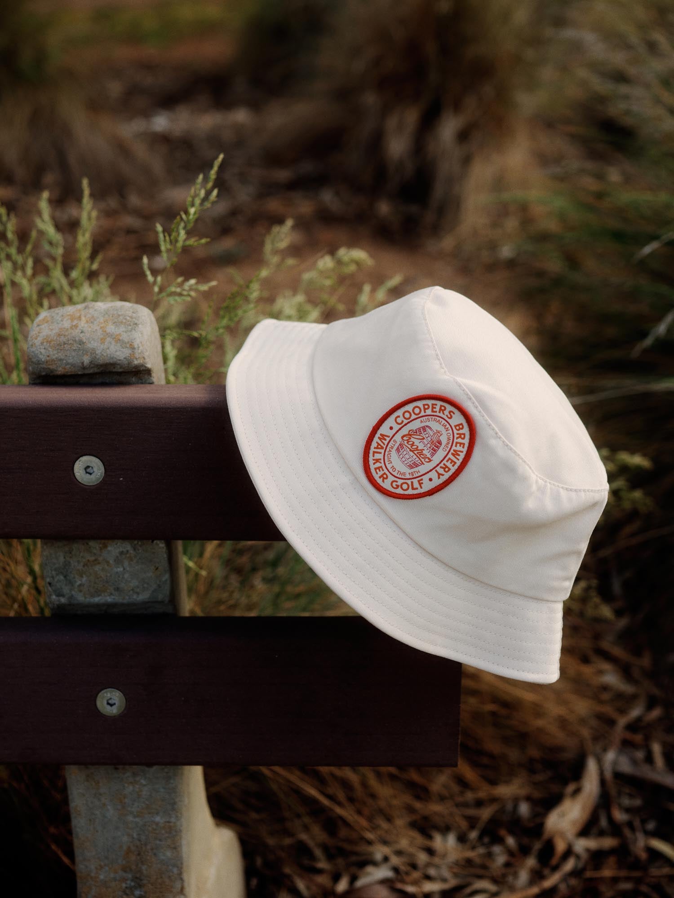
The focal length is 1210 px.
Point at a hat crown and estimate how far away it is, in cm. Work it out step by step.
Pixel: (509, 446)
Endpoints: (366, 314), (577, 567)
Size in pixels = sqrt((577 - 366)^2 + (567 - 314)^2) = 329 px
Physical size ≈ 22.3 cm
Distance from the camera = focal length * physical size / size in pixels = 1210 * 22.3 / 329 = 82.0 cm
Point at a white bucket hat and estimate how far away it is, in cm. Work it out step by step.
Pixel: (423, 473)
Endpoints: (272, 319), (560, 637)
Size in pixels = sqrt((560 - 272)^2 + (637 - 319)^2) = 429 px
Physical size ≈ 29.0 cm
Distance from the camera = focal length * physical size / size in pixels = 1210 * 29.0 / 429 = 81.8 cm
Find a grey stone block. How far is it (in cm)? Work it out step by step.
Pixel: (96, 345)
Endpoints: (28, 346), (161, 345)
Size in pixels = sqrt((161 - 28)^2 + (346 - 345)^2) = 133 px
Physical size ≈ 9.5 cm
Distance from the camera = focal length * physical size / size in pixels = 1210 * 9.5 / 133 = 86.4 cm
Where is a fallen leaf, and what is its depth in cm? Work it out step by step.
Pixel: (573, 811)
Endpoints: (551, 863), (597, 763)
Size in pixels = sqrt((597 - 551)^2 + (863 - 763)^2) = 110 px
Physical size ≈ 11.5 cm
Distance from the camera = focal length * physical size / size in pixels = 1210 * 11.5 / 110 = 126.5 cm
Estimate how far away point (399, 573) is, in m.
0.81
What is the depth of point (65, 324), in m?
0.85
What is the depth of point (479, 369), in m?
0.82
